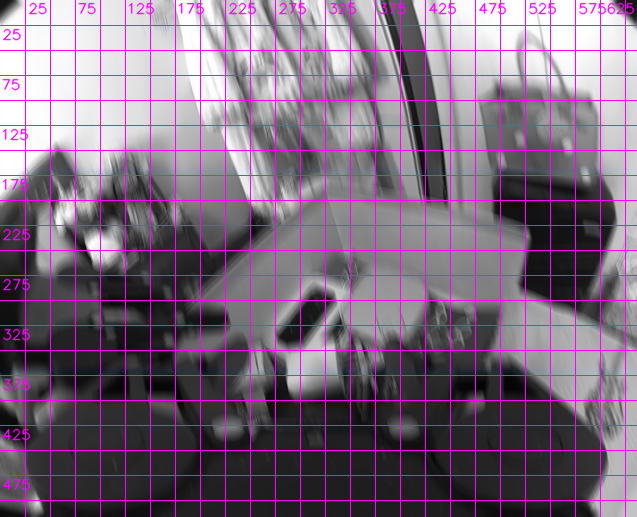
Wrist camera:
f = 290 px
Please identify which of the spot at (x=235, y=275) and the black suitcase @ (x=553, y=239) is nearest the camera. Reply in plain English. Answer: For the spot at (x=235, y=275) versus the black suitcase @ (x=553, y=239), closer to the camera is the spot at (x=235, y=275).
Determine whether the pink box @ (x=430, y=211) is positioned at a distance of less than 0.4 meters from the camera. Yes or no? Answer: Yes.
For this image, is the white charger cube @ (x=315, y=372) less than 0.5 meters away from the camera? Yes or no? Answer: Yes.
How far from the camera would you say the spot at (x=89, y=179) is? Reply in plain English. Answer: The camera sees the spot at (x=89, y=179) at a depth of 0.916 meters.
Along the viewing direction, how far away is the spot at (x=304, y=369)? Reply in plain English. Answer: In camera coordinates, the spot at (x=304, y=369) has a depth of 0.217 meters.
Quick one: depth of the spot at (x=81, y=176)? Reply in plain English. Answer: The camera is separated from the spot at (x=81, y=176) by 0.937 meters.
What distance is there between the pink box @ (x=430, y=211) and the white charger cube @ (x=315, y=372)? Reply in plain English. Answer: The Euclidean distance from the pink box @ (x=430, y=211) to the white charger cube @ (x=315, y=372) measures 0.156 meters.
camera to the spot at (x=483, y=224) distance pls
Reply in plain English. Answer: From the lens, the spot at (x=483, y=224) is about 0.194 meters away.
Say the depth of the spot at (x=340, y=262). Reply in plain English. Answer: The distance between the camera and the spot at (x=340, y=262) comes out to 0.330 meters.
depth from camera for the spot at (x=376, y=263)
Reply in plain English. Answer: The camera is separated from the spot at (x=376, y=263) by 0.313 meters.
